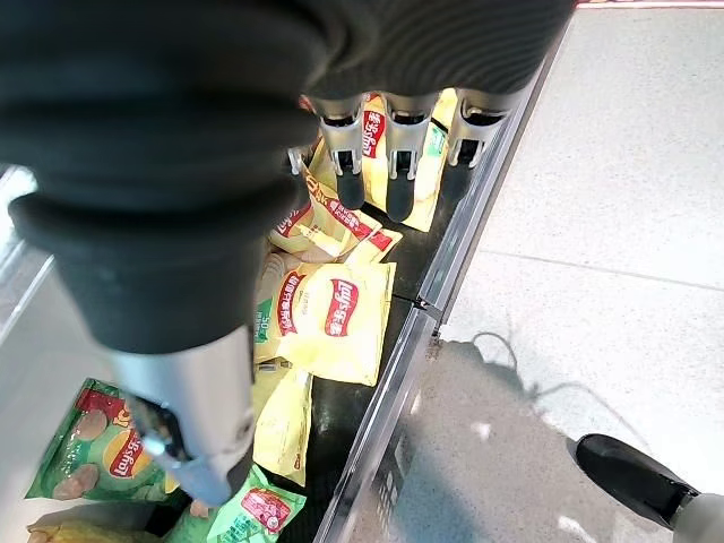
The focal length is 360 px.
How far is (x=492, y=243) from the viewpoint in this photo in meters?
0.663

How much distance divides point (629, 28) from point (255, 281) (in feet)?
3.303

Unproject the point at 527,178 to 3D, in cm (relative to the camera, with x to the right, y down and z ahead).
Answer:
(34.6, -20.9, 68.1)

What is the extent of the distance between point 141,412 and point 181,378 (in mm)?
11

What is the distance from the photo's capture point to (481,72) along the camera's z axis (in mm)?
78

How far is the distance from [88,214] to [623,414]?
67.2 centimetres

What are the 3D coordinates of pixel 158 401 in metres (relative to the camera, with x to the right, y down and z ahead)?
(-0.033, 0.020, 0.063)

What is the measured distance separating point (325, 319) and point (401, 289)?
0.375 feet

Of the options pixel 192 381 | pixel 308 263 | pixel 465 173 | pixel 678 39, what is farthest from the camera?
pixel 678 39

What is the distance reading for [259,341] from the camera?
45.6 centimetres

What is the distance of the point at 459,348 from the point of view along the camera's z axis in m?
0.625

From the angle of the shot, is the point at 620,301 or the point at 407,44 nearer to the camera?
the point at 407,44

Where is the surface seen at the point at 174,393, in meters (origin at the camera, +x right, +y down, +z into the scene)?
(-0.030, 0.018, 0.063)

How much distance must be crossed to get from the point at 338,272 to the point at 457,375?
303 millimetres

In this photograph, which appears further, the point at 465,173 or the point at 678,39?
the point at 678,39

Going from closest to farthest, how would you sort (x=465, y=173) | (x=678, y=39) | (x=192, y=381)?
(x=192, y=381) → (x=465, y=173) → (x=678, y=39)

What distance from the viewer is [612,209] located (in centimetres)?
60.9

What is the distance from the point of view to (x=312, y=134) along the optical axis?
0.204 ft

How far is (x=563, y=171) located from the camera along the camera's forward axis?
661mm

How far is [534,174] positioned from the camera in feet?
2.223

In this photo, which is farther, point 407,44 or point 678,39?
point 678,39

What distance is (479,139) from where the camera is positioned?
135 mm

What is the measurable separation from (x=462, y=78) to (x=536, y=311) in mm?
605
